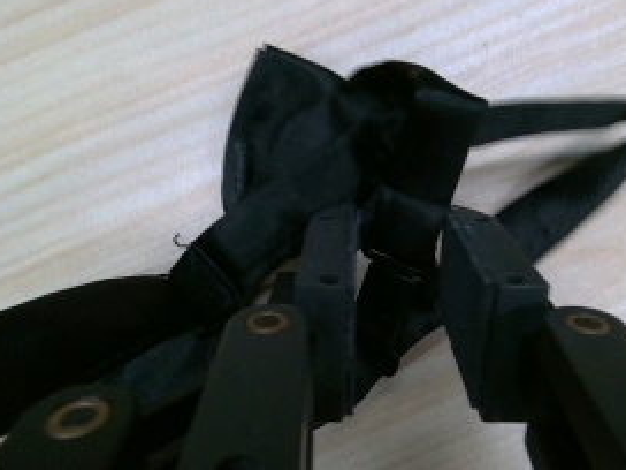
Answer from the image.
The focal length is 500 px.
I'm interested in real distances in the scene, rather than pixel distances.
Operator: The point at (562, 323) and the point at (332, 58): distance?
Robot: 90 mm
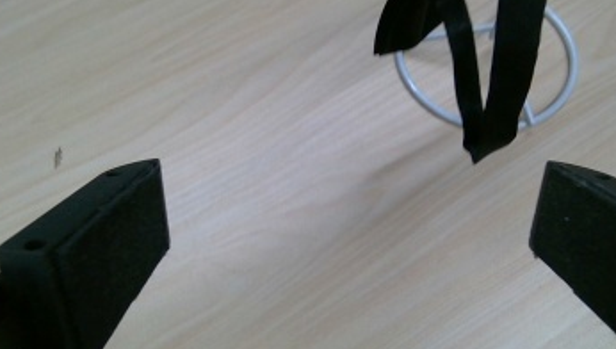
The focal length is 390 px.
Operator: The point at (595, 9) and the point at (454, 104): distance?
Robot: 153 mm
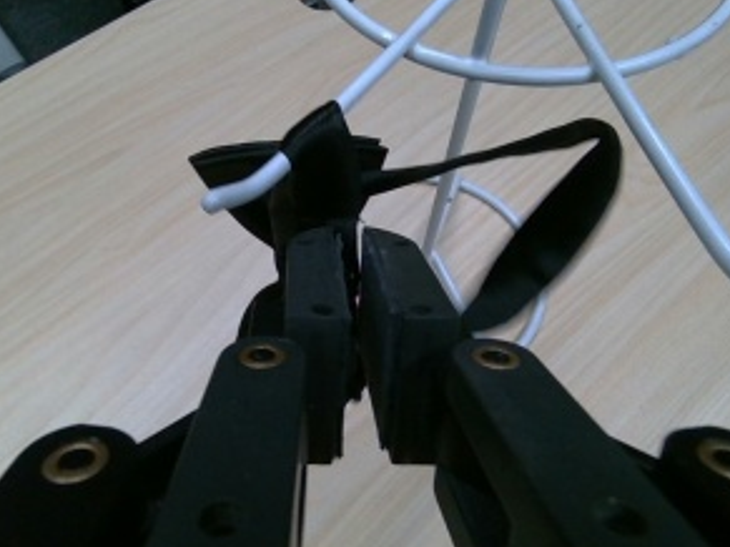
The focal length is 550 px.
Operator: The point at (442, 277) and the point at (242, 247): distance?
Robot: 119 mm
